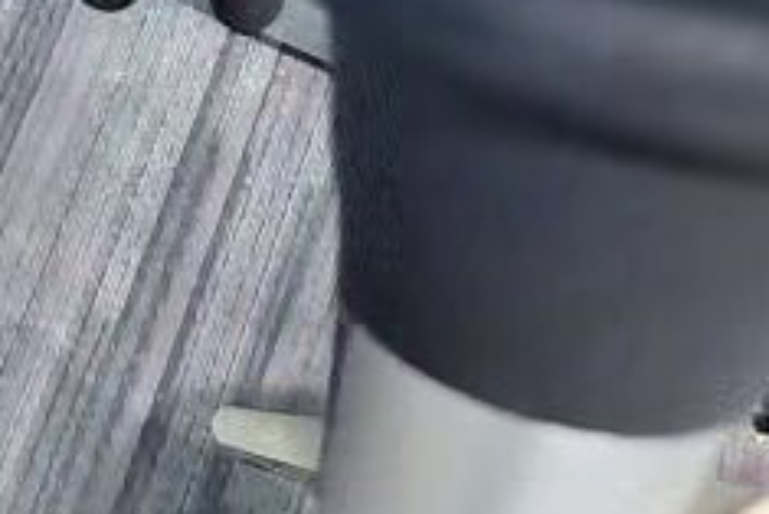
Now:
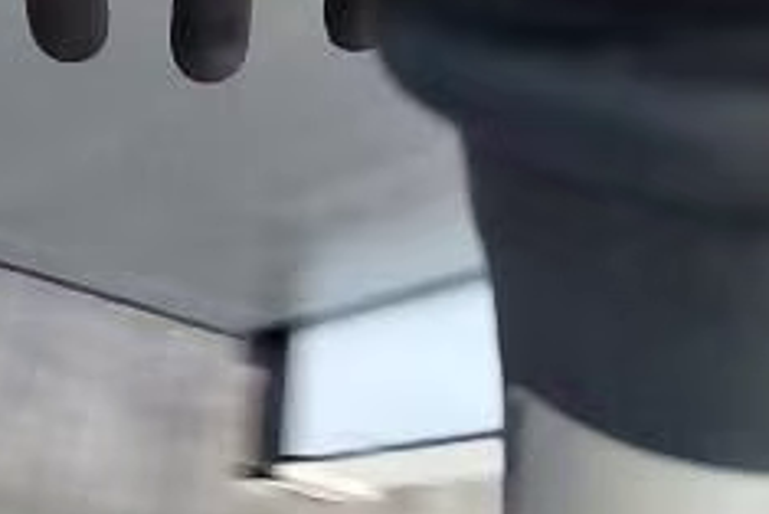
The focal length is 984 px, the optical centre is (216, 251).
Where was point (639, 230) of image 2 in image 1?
on the gripper
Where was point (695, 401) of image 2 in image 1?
on the gripper
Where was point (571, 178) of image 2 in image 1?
on the gripper
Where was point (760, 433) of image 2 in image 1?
on the gripper
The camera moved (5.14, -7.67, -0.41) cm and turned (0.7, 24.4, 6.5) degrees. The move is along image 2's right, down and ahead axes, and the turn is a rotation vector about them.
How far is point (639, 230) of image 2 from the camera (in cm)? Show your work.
Match in image 1: it moves with the camera, so can't triangulate
Estimated depth ≈ 6.8 cm
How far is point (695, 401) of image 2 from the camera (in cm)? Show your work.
Match in image 1: it moves with the camera, so can't triangulate
Estimated depth ≈ 7.7 cm
